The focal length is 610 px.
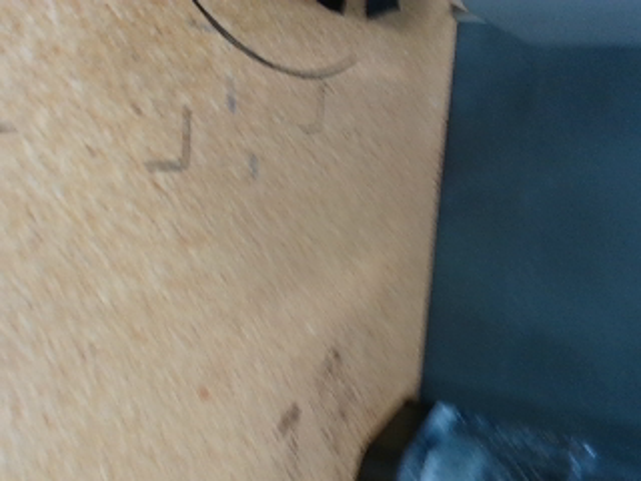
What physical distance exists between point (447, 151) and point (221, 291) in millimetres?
308

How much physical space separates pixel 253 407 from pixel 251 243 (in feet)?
0.26

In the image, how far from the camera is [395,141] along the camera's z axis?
39.2cm

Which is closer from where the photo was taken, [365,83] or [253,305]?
[253,305]

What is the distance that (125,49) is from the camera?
17.4cm

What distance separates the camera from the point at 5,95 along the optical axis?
0.466 ft

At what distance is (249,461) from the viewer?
0.925 ft

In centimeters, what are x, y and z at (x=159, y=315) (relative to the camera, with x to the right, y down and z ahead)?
(-5.7, 2.6, 20.6)

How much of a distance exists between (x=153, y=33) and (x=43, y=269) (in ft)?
0.25

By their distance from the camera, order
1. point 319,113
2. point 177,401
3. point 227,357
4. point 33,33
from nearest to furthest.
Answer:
point 33,33 → point 177,401 → point 227,357 → point 319,113

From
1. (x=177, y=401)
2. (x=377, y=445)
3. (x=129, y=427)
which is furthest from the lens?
(x=377, y=445)

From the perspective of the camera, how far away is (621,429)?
1.582ft

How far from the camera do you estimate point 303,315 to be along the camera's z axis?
12.16 inches

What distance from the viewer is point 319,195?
11.93 inches

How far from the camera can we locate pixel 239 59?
0.23 metres

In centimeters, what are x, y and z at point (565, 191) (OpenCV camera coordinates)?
(17.7, -3.5, 46.3)

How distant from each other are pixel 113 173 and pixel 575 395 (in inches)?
17.03

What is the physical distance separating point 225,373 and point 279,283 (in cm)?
4.9

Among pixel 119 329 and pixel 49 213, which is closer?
pixel 49 213

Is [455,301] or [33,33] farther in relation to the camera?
[455,301]

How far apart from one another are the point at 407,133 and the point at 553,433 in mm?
281

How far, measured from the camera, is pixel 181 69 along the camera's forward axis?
0.20 metres

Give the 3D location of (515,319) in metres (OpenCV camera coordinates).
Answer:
(0.151, 0.067, 0.501)
